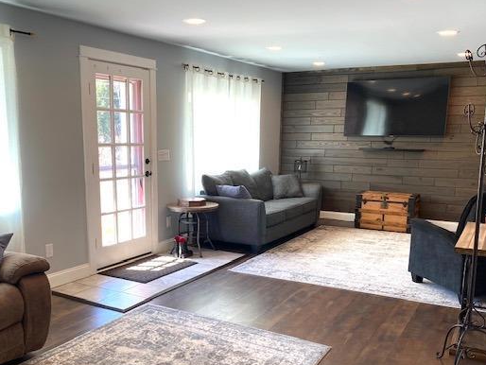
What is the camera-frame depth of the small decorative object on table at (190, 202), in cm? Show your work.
Edge pixels: (178, 203), (206, 201)
Actual span across the view ~ 31.8 cm
Span in the image = sqrt((206 - 178)**2 + (203 - 201)**2) = 28 px
Focal length ~ 490 px
Depth = focal length * actual span / span in the image = 490 * 31.8 / 28 = 556.5 cm
